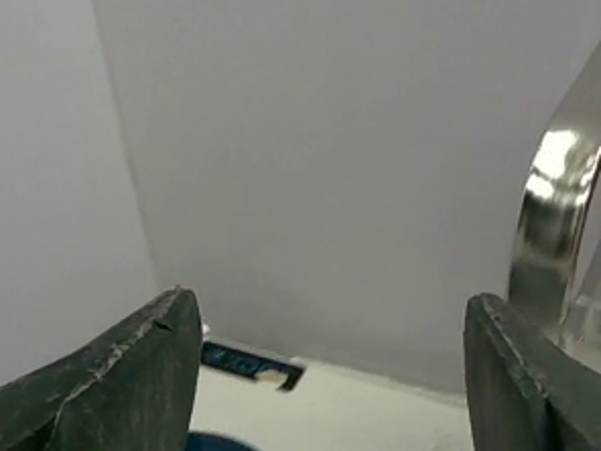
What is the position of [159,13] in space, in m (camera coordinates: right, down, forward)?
(-0.107, -0.162, 0.616)

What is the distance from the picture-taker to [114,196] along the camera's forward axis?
2.330ft

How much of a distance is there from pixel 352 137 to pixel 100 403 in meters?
0.523

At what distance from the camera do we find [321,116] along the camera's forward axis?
0.608 meters

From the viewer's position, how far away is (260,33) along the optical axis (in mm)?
588

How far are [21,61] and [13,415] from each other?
53.6cm

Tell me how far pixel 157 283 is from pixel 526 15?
0.458 meters

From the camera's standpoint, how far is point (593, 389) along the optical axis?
9.3 centimetres

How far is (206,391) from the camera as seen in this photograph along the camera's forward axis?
73.7cm

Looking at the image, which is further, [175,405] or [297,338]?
[297,338]

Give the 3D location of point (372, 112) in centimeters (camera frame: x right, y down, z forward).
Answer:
(5.4, -8.3, 58.6)

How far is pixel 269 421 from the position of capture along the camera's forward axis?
2.294 feet

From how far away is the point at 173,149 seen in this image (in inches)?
27.24

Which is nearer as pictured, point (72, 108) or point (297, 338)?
point (72, 108)

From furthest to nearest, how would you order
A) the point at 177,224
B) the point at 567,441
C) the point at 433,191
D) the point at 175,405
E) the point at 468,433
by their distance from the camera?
the point at 177,224 > the point at 468,433 > the point at 433,191 > the point at 175,405 > the point at 567,441

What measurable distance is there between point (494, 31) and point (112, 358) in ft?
1.494

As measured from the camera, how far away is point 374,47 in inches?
21.85

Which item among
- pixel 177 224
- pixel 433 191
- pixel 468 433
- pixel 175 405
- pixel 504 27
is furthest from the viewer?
pixel 177 224

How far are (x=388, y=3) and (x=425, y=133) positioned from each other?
9.9 cm

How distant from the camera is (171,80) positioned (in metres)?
0.649

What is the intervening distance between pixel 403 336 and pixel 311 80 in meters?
0.247

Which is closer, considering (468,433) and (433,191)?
(433,191)

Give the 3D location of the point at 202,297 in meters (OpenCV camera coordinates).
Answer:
(-0.094, 0.070, 0.787)
